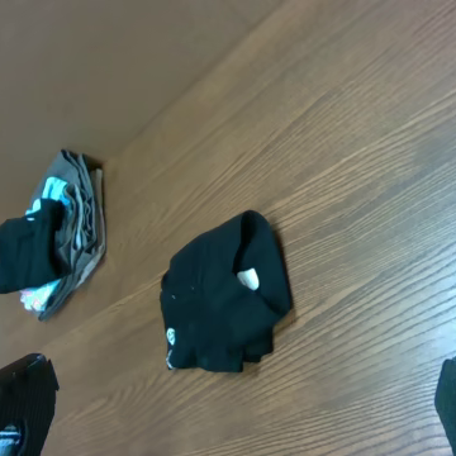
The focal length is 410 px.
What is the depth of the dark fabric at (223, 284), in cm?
54.1
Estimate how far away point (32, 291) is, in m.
0.87
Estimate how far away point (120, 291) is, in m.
0.78
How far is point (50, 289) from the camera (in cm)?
83.9
